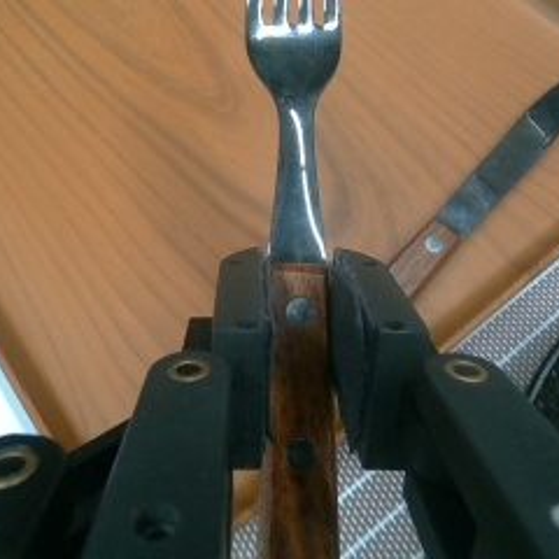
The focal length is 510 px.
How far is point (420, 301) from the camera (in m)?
0.170
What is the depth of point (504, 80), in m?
0.205
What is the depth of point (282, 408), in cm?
9.3
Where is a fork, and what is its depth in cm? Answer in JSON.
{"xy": [294, 50], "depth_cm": 10.8}
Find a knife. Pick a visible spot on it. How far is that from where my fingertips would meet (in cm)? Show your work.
Where the fingertips would meet: pixel (297, 309), depth ≈ 11.2 cm
Knife: pixel (520, 147), depth ≈ 18.7 cm
Forward = object depth − fingertip depth = 18.7 − 11.2 = 7.5 cm
Right of the fingertips ≈ 8.9 cm
Down from the fingertips ≈ -5.5 cm
Distance = √(forward² + right² + down²) = √(7.5² + 8.9² + (-5.5)²) = 12.9 cm
